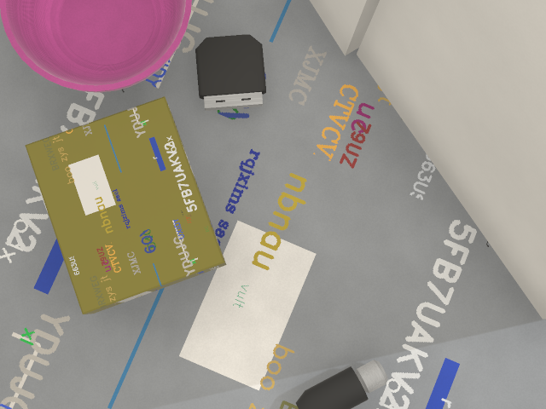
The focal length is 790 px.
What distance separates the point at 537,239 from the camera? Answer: 361mm.
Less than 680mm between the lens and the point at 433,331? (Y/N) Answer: Y.
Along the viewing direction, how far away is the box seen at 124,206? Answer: 395mm.
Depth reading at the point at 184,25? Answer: 401mm.
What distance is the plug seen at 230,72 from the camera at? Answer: 424mm.
